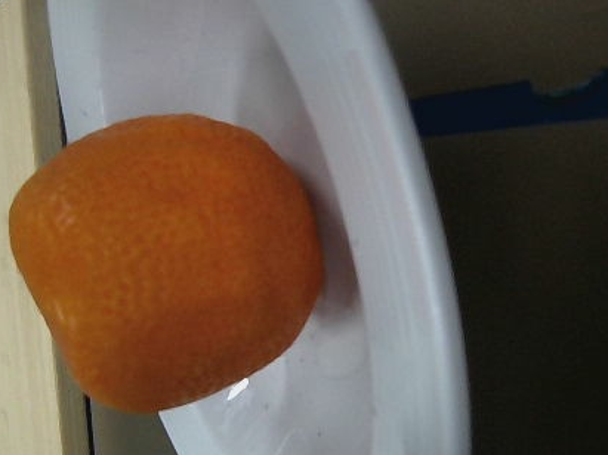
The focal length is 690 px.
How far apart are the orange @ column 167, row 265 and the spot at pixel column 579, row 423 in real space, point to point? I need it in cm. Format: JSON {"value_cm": 9.6}
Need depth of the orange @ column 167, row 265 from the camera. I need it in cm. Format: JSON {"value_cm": 15.2}
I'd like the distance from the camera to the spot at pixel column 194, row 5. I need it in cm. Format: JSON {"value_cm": 19.5}
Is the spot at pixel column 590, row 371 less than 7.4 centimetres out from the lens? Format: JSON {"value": false}
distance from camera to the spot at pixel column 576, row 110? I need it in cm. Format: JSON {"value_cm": 14.1}
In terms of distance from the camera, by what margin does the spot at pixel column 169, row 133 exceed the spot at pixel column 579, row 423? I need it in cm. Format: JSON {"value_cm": 2.3}
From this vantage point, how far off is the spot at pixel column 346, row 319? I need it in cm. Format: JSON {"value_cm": 18.5}
